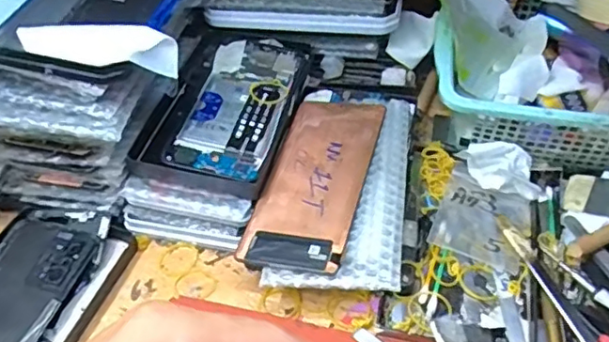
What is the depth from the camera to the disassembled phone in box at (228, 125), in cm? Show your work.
Edge pixels: (252, 33), (188, 186)
True size across the line of sight ≈ 13.5 cm
Size in pixels = sqrt((252 - 188)^2 + (186 - 33)^2) = 166 px
Focal length ≈ 590 px
Depth = focal length * true size / size in pixels = 590 * 13.5 / 166 = 48.0 cm
